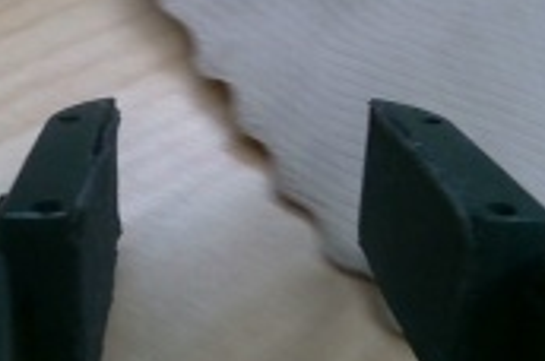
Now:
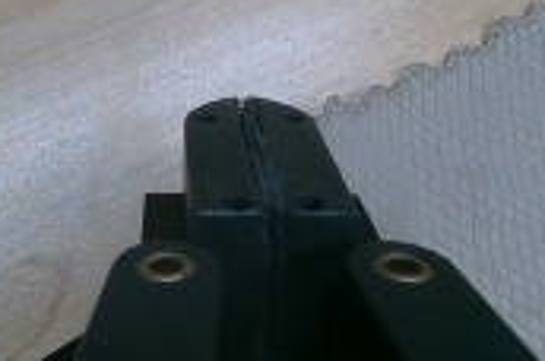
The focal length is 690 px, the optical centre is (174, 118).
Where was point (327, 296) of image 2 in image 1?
on the gripper
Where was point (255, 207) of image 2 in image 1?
on the gripper
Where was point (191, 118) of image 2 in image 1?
on the gripper
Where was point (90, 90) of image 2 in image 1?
out of view
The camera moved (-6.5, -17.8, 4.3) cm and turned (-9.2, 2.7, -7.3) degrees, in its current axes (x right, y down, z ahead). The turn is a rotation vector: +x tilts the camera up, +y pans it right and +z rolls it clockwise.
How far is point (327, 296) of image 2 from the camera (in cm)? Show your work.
Match in image 1: it moves with the camera, so can't triangulate
Depth: about 8.1 cm
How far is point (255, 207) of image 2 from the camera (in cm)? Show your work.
Match in image 1: it moves with the camera, so can't triangulate
Depth: about 8.3 cm
